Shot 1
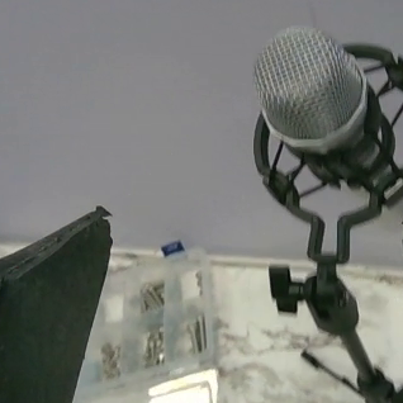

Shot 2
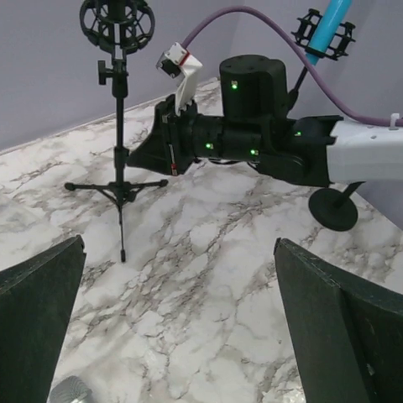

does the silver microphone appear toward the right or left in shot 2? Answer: Left.
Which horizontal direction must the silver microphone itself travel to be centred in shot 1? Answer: Left.
